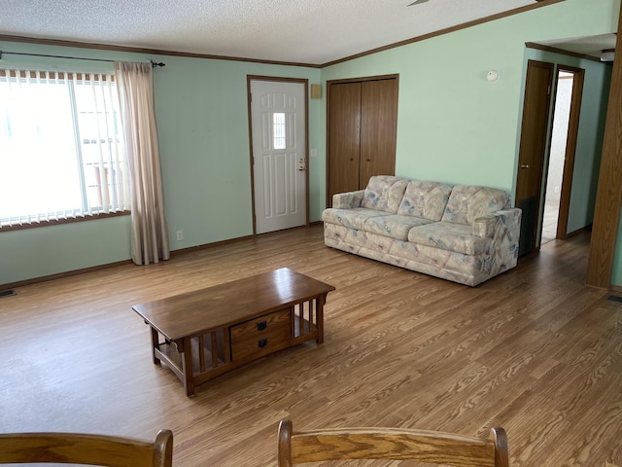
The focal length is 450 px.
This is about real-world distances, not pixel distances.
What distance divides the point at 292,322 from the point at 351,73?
4.14m

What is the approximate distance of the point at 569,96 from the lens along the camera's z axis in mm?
7926

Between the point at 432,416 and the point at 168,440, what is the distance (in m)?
1.83

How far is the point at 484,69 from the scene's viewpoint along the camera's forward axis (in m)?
4.70

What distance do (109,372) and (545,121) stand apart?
4.85 m

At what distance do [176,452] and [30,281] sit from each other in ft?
10.3

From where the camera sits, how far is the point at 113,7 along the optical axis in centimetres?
347

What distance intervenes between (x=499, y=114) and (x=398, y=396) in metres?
3.29

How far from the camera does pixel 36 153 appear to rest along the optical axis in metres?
4.24

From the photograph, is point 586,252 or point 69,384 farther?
point 586,252

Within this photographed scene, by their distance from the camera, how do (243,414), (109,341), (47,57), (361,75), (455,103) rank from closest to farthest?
(243,414)
(109,341)
(47,57)
(455,103)
(361,75)

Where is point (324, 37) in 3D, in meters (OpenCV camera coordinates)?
(0.14, -2.15, 4.98)

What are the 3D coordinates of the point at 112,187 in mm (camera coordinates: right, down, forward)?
(-2088, -485, 4766)

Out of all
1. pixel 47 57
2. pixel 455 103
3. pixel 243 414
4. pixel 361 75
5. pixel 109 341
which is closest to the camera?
pixel 243 414

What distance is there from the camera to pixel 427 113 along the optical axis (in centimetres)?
529

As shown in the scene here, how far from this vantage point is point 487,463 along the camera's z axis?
95 cm

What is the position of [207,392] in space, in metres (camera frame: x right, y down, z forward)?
(-0.60, 0.93, 2.65)

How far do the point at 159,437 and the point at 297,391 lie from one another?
1.81 meters

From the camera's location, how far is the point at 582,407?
2.46 m

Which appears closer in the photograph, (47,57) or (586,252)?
(47,57)

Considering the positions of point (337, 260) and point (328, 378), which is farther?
point (337, 260)

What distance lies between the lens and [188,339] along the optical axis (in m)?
2.51

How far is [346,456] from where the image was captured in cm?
100
